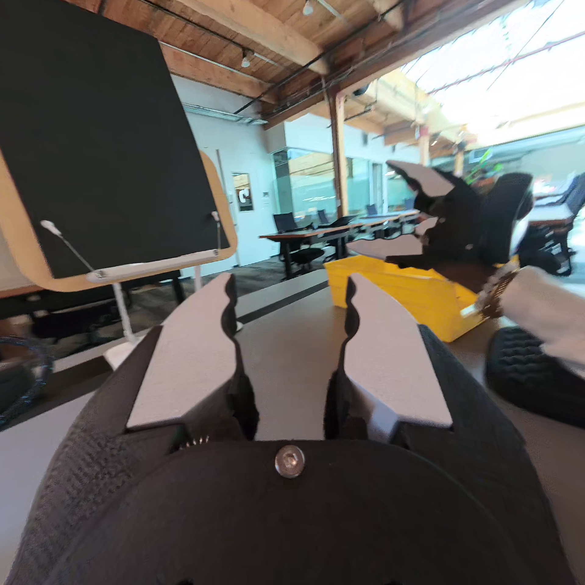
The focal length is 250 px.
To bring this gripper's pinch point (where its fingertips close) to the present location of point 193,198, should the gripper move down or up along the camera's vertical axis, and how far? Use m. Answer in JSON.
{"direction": "up", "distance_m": 0.177}

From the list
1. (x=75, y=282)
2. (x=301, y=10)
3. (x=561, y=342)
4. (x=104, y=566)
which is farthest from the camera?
(x=301, y=10)

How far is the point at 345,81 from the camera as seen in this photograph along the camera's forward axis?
4.136m

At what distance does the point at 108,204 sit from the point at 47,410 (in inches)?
11.97

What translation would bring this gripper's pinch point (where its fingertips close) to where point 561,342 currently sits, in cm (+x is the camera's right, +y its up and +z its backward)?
(28.0, -6.2, -11.1)

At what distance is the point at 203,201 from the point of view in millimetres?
502

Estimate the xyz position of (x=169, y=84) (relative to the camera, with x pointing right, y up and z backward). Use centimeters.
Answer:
(-24.8, 41.9, -49.5)

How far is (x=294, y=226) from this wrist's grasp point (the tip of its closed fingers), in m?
3.542

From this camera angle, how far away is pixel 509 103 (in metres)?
4.605

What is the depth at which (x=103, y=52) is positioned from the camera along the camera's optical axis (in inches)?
16.63

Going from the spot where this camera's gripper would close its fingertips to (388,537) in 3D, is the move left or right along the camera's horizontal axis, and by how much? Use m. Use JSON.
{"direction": "right", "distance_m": 0.016}

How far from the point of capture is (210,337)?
3.35 inches

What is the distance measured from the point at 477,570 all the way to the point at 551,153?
6.742 metres

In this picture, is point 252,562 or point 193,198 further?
point 193,198

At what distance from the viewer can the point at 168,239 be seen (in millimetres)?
441

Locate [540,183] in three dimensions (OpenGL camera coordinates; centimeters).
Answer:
(422.2, 185.3, -417.5)

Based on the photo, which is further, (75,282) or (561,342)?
(75,282)

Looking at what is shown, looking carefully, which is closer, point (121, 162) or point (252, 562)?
point (252, 562)

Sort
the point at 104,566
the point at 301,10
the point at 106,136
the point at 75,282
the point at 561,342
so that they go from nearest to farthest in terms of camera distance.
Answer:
the point at 104,566
the point at 561,342
the point at 75,282
the point at 106,136
the point at 301,10

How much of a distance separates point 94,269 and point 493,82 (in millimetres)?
7068

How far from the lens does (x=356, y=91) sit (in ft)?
14.227

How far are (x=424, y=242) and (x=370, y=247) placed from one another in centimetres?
6.8

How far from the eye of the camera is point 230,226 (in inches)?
21.31

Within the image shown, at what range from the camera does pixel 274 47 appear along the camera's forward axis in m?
3.349

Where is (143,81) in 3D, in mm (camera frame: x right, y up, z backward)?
(-279, 396, -460)

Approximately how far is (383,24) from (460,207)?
5016 mm

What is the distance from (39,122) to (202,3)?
367.6 cm
